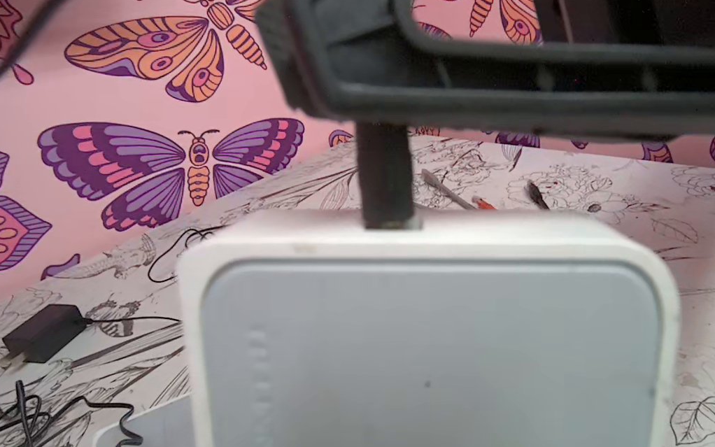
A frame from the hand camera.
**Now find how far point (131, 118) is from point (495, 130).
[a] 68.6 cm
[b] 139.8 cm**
a

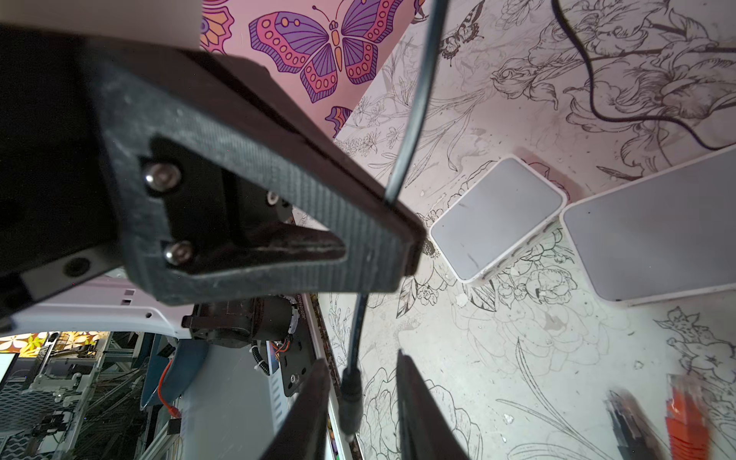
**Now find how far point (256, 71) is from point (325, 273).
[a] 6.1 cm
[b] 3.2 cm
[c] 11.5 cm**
a

